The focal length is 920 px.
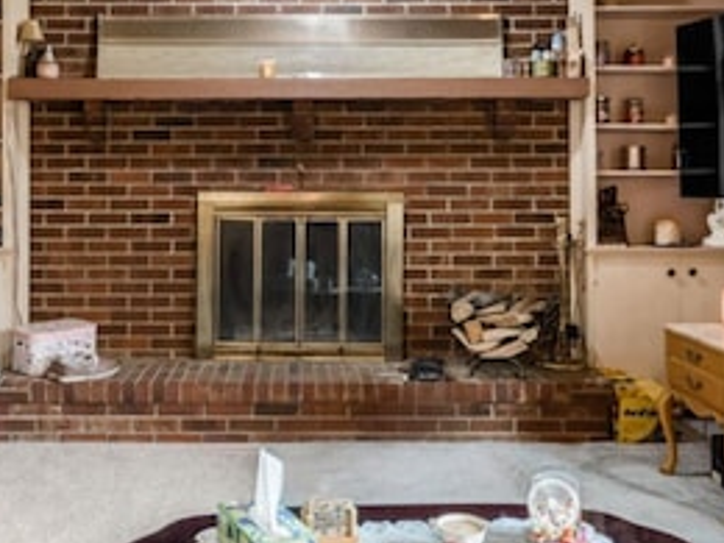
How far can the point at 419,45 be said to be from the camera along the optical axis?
420 centimetres

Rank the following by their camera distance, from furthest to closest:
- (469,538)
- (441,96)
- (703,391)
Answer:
(441,96) → (703,391) → (469,538)

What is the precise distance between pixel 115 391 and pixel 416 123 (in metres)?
1.82

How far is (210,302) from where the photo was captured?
4311 millimetres

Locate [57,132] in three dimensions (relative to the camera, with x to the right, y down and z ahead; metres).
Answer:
(-1.46, -0.66, 4.23)

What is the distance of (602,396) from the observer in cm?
399

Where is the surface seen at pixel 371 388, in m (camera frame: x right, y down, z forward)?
(0.03, 0.48, 3.96)

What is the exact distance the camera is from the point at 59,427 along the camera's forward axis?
152 inches

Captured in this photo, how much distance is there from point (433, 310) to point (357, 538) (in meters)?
2.48

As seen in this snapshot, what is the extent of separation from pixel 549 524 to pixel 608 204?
277 cm

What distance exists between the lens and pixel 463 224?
4386 mm

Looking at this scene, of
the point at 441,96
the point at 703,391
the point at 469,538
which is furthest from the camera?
the point at 441,96

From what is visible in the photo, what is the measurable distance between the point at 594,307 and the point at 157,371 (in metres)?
2.00

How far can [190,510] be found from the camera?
3.16 meters

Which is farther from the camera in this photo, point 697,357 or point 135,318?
point 135,318

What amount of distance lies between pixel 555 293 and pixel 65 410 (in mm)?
2276

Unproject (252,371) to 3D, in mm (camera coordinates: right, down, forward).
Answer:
(-494, 431, 4101)

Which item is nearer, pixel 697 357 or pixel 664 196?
pixel 697 357

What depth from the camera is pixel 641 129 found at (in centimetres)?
439

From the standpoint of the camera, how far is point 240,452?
379cm

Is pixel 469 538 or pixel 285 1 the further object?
pixel 285 1

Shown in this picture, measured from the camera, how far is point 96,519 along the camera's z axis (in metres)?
3.04

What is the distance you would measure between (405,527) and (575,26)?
2868 millimetres
